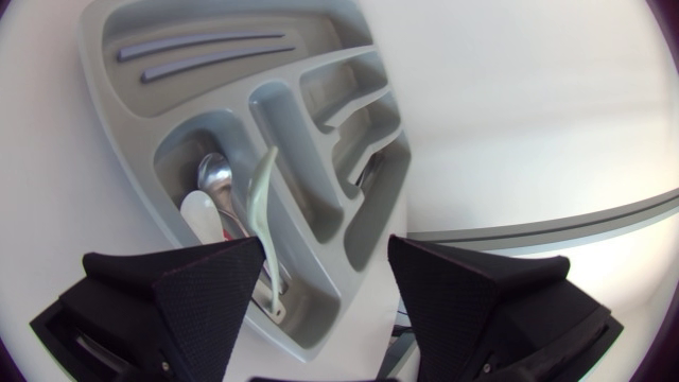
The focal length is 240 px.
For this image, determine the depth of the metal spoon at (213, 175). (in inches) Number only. 5.4
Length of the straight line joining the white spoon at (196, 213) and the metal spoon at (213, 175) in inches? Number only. 1.0
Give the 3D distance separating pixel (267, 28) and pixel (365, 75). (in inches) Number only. 7.2
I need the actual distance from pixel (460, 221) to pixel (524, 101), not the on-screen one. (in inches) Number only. 17.3
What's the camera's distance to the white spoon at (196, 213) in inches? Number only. 5.1
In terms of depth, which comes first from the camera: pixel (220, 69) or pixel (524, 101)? pixel (220, 69)
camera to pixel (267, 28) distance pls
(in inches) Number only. 8.2
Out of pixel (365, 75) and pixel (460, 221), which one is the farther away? pixel (460, 221)
